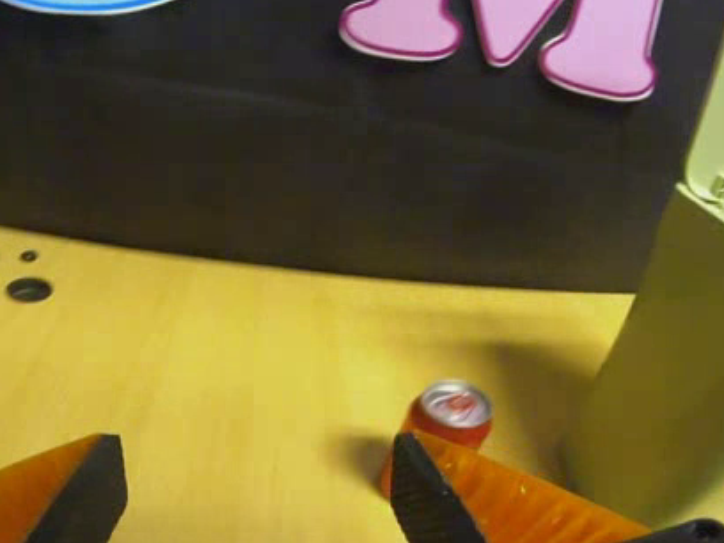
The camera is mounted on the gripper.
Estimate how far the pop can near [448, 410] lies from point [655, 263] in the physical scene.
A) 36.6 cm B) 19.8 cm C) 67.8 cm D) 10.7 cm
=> B
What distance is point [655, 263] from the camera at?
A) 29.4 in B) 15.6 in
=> B
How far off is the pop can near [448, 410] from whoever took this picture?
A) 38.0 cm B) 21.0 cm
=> A
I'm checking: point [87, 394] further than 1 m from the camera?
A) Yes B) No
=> B
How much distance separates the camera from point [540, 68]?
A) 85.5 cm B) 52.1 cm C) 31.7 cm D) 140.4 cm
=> B
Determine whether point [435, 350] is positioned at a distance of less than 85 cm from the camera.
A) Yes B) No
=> A
